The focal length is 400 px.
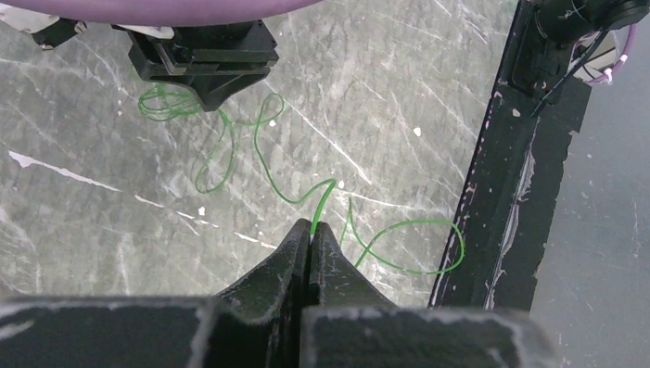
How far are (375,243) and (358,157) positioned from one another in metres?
0.093

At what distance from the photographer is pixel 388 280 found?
0.423 metres

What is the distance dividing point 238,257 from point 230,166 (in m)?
0.090

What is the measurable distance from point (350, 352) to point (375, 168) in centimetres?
40.4

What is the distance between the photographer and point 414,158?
1.450 feet

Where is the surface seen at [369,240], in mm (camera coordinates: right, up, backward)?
(47, -59, -422)

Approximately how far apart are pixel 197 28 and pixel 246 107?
174mm

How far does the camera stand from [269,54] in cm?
28.1

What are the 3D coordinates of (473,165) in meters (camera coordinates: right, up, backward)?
(0.170, 0.021, -0.456)

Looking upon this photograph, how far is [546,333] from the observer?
0.451m

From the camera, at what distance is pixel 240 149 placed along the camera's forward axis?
0.404m

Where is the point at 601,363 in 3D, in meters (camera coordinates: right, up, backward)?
(0.326, -0.212, -0.463)

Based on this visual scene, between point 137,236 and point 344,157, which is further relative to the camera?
point 344,157

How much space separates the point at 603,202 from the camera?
1.592 ft

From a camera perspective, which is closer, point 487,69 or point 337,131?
point 337,131

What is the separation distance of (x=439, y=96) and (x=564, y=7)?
0.548 ft

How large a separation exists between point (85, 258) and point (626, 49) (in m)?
0.676

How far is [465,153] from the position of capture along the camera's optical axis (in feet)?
1.495

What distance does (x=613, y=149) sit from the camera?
49.6 centimetres

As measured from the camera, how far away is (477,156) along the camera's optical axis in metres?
0.459

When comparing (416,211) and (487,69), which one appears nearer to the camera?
(416,211)
